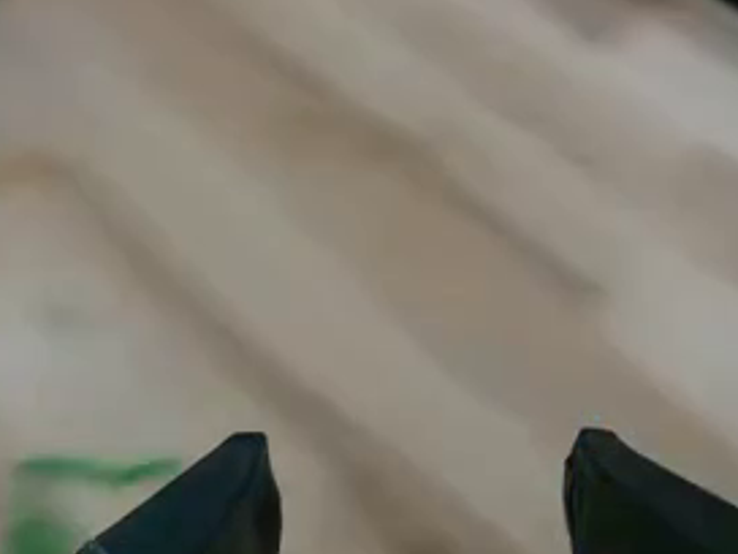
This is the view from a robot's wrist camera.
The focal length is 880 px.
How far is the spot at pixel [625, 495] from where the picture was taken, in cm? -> 8.7 centimetres
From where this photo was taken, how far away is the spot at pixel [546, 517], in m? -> 0.290 metres
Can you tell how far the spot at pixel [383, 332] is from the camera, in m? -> 0.328 metres
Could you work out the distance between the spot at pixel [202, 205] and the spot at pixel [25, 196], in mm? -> 83 millimetres
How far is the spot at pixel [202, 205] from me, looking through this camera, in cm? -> 36.7 centimetres
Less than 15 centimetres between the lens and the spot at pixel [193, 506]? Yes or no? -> Yes
